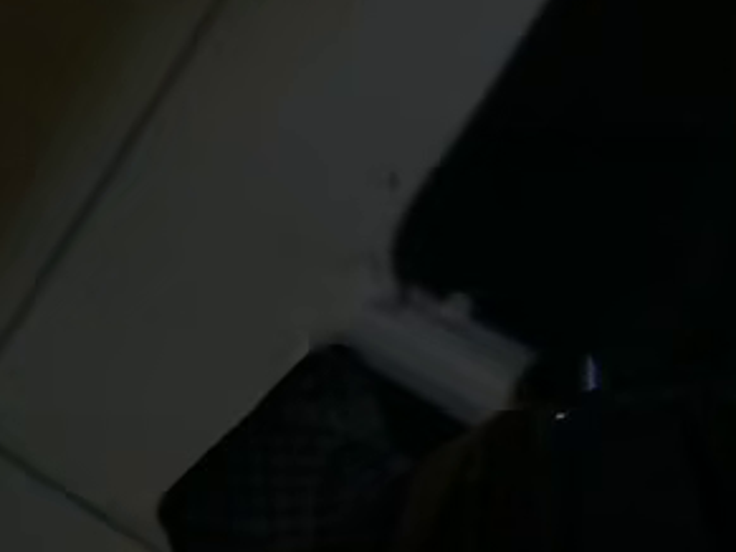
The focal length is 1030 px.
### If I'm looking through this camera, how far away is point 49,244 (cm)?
~71 cm.

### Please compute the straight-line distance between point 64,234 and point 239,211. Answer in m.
~0.12 m.

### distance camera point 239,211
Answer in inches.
~27 in.

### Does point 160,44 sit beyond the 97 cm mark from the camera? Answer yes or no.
No.

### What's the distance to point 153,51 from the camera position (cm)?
~70 cm.

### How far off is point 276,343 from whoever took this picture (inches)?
~27 in.

